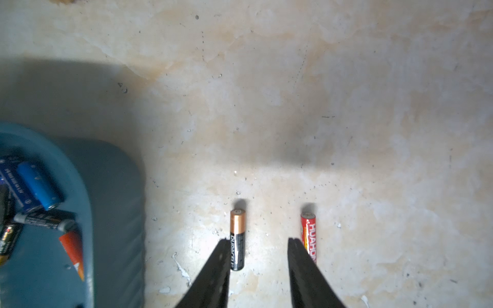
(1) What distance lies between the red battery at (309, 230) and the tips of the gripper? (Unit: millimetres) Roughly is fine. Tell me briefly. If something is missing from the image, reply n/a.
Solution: That's about 75 mm.
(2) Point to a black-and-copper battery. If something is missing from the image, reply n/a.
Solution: (237, 234)
